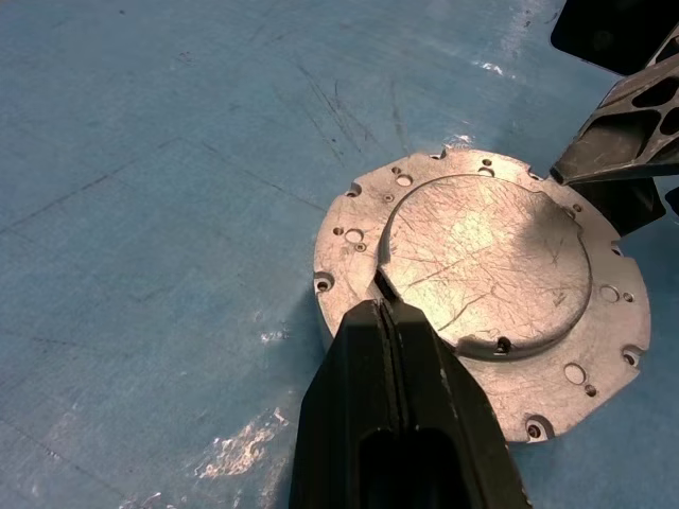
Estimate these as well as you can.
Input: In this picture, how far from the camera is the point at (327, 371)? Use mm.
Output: ~74mm
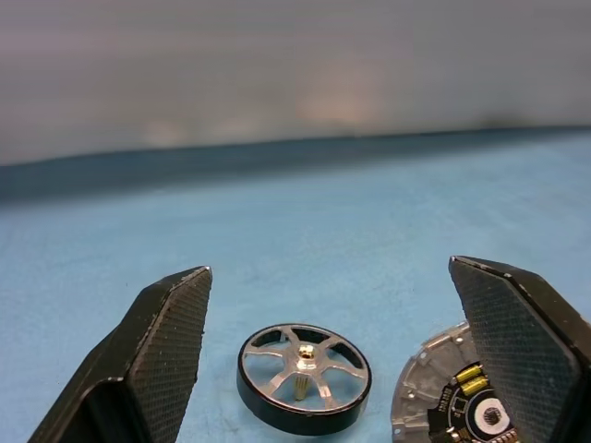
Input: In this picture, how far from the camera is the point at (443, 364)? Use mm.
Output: ~165mm
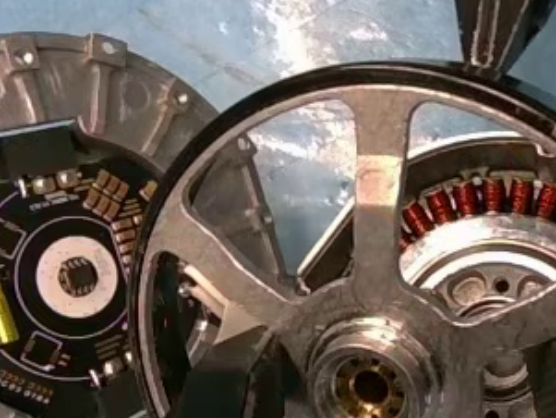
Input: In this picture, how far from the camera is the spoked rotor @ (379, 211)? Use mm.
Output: ~95mm
